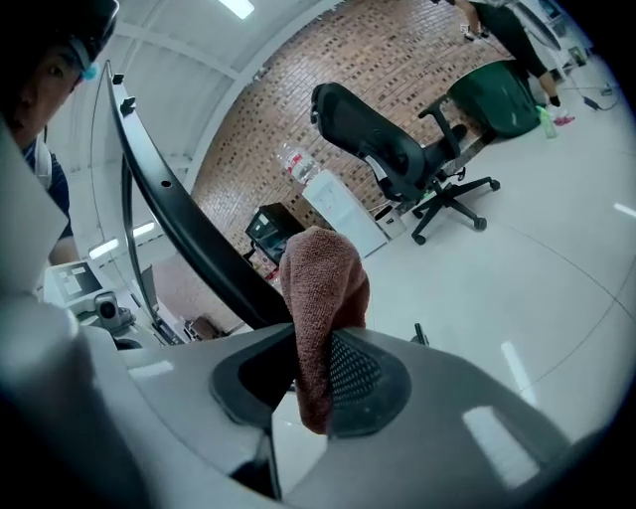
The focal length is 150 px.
Given the spot at pixel (402, 242) and the spot at pixel (415, 157), return the one farther from the camera. Answer: the spot at pixel (402, 242)
Find the cloth and give the pixel. Answer: (321, 289)
Distance of the spot at pixel (364, 212) from camera < 0.5 m? Write 1 for yes and 0 for no. Answer: 0
